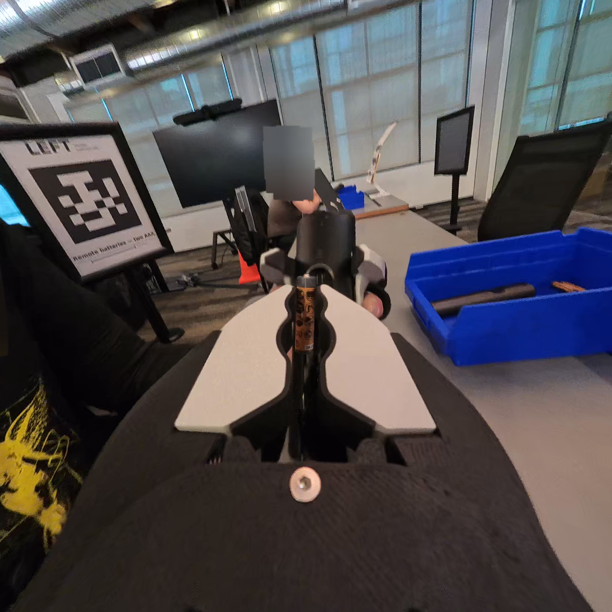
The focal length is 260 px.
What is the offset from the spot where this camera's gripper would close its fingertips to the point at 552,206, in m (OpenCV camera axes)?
(0.910, -0.359, 0.803)

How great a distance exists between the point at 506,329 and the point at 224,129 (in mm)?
3893

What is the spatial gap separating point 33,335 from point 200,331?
6.850ft

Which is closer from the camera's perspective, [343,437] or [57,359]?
[343,437]

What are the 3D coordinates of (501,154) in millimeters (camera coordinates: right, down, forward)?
(3145, -2438, 4129)

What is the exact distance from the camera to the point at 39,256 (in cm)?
31.3

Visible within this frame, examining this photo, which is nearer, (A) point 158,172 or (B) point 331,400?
(B) point 331,400

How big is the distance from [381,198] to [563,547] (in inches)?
90.16

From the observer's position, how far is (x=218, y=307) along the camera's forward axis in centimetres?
265.9

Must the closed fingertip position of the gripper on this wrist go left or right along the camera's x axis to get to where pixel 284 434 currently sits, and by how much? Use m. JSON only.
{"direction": "left", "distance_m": 0.025}

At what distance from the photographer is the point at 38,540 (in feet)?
0.769

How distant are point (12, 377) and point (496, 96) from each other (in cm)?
564.0

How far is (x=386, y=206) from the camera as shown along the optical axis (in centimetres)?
182.3

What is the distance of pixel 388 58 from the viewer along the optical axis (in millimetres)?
3912

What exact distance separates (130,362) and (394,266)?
0.811 metres

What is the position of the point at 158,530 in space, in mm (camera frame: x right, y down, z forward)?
(-25, 38, 43)

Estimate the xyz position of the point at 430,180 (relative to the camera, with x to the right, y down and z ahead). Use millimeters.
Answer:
(2216, -2239, 4584)

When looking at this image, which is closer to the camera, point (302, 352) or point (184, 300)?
point (302, 352)

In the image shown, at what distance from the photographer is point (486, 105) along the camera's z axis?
3982 mm

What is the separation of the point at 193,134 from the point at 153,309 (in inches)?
138.38

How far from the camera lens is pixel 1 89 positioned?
388.1 cm

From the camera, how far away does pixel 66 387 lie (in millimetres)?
329

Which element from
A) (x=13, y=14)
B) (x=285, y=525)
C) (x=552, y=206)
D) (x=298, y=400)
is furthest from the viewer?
(x=13, y=14)

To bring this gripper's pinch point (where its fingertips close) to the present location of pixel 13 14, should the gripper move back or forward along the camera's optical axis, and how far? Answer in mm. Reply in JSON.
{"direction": "forward", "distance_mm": 2220}

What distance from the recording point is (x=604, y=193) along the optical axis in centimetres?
335.3

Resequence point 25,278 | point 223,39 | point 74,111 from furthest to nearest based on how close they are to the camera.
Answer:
point 74,111 → point 223,39 → point 25,278

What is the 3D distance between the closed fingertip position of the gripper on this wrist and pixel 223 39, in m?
4.964
